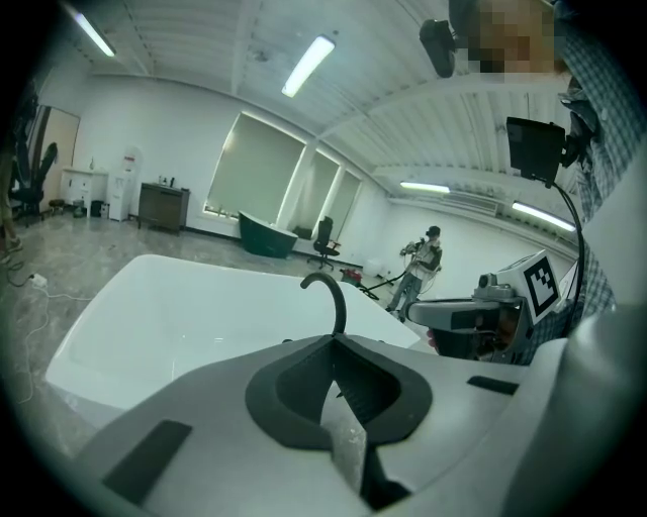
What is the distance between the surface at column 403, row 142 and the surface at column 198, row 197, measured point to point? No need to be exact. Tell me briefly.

That's roughly 4.0 meters.

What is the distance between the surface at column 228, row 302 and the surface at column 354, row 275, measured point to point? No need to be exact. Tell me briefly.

That's roughly 2.0 meters.

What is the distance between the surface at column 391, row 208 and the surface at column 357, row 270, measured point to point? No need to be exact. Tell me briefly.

That's roughly 2.4 meters.

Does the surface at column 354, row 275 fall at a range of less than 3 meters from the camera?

Yep.

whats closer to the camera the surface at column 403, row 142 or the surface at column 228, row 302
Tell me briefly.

Going with the surface at column 228, row 302.

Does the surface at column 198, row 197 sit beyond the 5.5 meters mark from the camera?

Nope.

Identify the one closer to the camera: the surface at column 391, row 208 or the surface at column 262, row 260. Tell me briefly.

It looks like the surface at column 262, row 260 is nearer.

